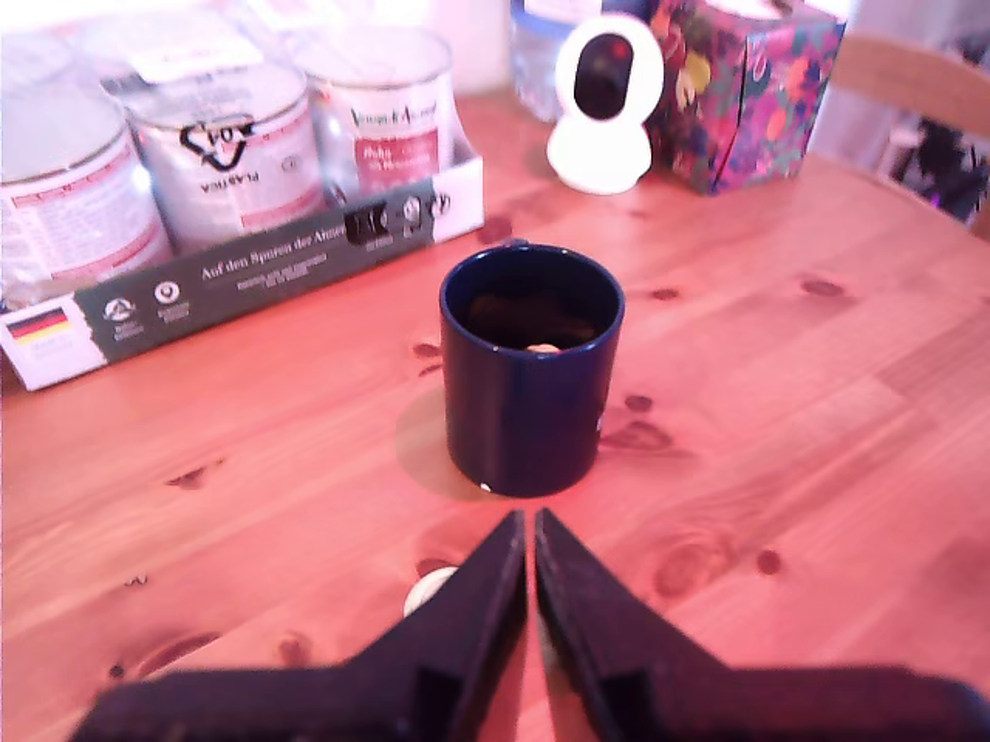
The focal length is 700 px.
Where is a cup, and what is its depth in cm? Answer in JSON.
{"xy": [529, 402], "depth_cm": 30.4}
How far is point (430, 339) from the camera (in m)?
0.432
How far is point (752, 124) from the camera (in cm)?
52.9
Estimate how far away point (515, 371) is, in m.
0.291
